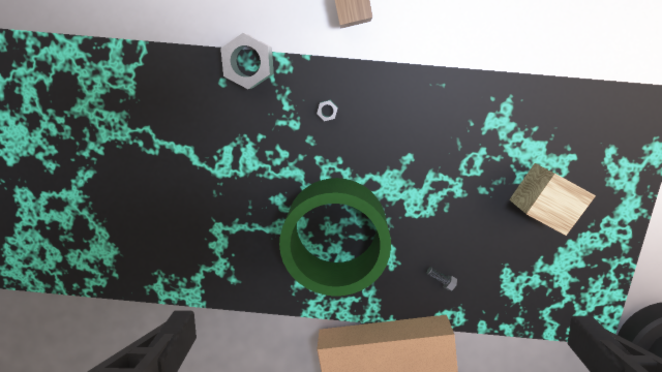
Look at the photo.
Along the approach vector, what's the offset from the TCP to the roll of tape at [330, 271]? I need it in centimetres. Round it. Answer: 26 cm.
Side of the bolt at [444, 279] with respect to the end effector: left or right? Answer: Right.
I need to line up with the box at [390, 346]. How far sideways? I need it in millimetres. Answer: Right: 33 mm.
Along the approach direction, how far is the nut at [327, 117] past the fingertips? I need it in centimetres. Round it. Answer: 27 cm.
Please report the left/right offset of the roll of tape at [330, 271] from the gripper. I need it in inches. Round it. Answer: Left: 1 in.
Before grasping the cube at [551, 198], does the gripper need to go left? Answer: No.
